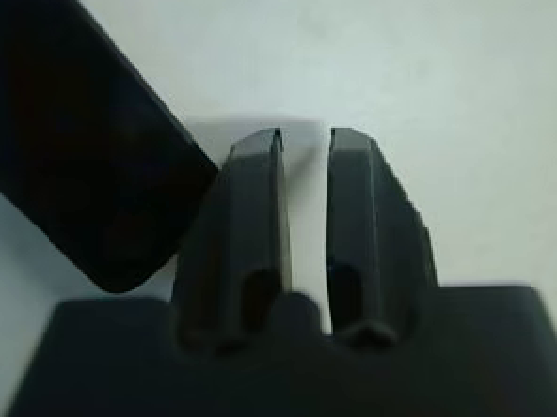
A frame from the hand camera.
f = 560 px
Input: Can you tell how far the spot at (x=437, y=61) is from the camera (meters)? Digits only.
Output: 0.125
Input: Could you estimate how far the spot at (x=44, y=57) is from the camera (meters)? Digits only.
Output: 0.095
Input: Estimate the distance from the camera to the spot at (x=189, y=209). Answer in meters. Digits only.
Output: 0.109
